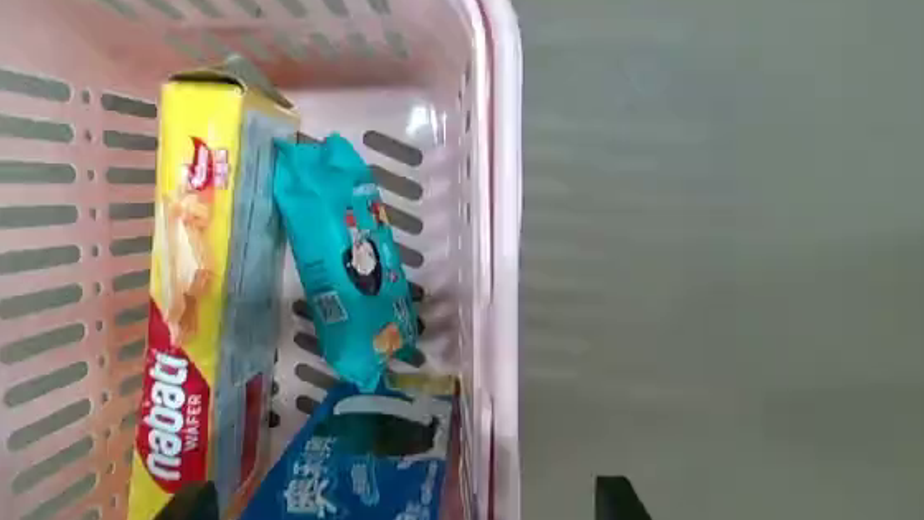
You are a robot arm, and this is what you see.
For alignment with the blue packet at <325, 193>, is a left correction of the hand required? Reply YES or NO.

YES

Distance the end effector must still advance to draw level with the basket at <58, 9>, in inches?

3.6in

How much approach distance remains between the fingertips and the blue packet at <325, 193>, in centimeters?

15.3cm

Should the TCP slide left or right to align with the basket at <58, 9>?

Left

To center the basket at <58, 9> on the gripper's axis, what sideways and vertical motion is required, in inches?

5.3in left, then 5.3in up

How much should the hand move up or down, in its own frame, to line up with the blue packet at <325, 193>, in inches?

2.7in up

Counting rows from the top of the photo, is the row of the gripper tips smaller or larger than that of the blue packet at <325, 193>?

Larger

